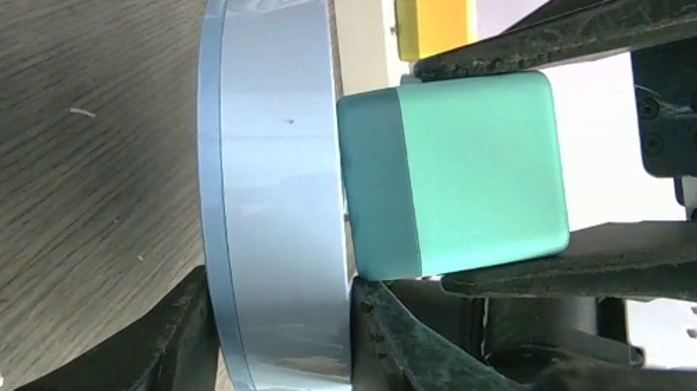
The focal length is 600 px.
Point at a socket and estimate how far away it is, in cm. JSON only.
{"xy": [372, 68], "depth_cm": 36.3}
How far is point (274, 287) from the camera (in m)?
0.119
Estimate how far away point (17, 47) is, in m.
0.153
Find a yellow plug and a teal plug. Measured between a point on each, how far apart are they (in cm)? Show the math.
Yellow plug: at (433, 13), depth ≈ 36.0 cm
Teal plug: at (450, 143), depth ≈ 12.3 cm
Offset across the image ≈ 11.8 cm
Depth offset = 36.0 - 12.3 = 23.7 cm
Straight-line distance = sqrt(offset across the image^2 + depth offset^2) = sqrt(11.8^2 + 23.7^2) = 26.5 cm
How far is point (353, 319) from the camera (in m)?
0.118
